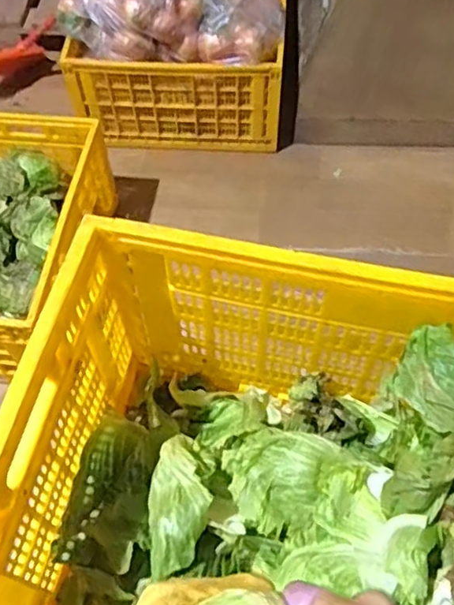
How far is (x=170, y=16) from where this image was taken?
1540mm

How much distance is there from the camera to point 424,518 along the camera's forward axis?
21.94 inches

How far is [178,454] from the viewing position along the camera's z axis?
0.59 metres

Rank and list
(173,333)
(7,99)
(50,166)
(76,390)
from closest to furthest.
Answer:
(76,390) → (173,333) → (50,166) → (7,99)

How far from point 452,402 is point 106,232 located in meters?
0.34

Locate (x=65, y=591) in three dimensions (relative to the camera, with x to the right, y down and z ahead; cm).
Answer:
(-15.3, 27.4, 57.1)

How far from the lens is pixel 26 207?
1528 millimetres

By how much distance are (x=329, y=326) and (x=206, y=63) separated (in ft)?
3.81

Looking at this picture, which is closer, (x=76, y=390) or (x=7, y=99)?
(x=76, y=390)

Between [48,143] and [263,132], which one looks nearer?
[48,143]

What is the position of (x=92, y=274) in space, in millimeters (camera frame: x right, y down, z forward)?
(-125, -26, 566)

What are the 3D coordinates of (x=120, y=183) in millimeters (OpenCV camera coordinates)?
(-304, -340, 1748)

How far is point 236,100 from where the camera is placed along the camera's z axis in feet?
5.41

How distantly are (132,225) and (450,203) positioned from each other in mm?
1285

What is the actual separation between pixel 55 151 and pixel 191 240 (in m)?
1.15

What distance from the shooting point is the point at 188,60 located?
1.59 m

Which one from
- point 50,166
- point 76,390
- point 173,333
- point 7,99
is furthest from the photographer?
point 7,99

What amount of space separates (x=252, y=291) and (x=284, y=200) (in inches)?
44.89

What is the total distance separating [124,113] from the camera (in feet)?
5.70

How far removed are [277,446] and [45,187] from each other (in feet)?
3.78

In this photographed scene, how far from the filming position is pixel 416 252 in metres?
1.59

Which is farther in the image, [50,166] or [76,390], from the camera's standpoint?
[50,166]

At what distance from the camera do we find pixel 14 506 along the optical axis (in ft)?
1.57
